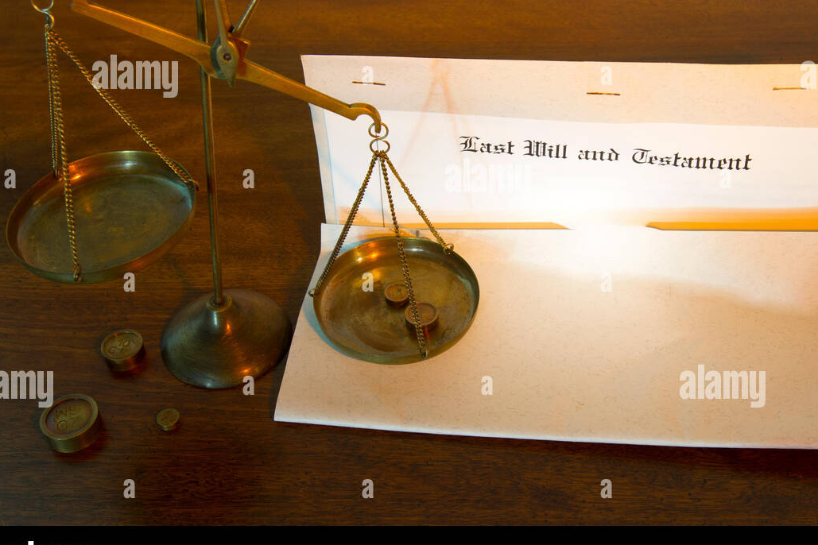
> How far away from the viewer does the hanging chain at (58, 125) sit in cm?
48.0
> Would you say the folded paper at (647, 343) sits under 40 cm away from the camera? Write 1 for yes and 0 for no.
0
> Guess how far the brass balance scale is from the lens. (in cm)
50.1
